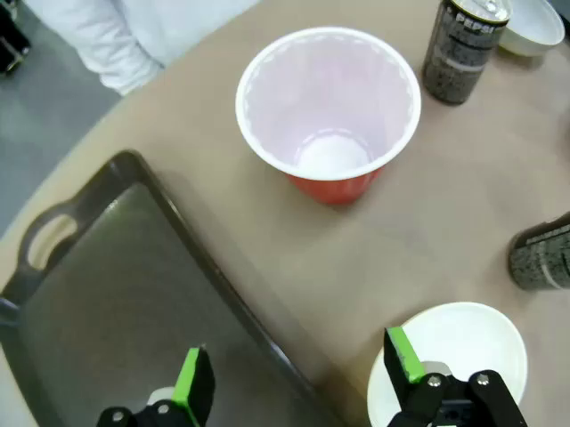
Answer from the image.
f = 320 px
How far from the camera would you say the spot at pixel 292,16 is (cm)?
approx. 29.6 centimeters
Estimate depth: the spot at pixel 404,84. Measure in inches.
approx. 6.7 inches
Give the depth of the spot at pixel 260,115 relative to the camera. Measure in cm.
approx. 19.6 centimeters
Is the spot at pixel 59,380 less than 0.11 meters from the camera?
nope
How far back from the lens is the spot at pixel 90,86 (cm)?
approx. 135.2 centimeters
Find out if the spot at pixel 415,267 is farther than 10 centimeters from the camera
yep
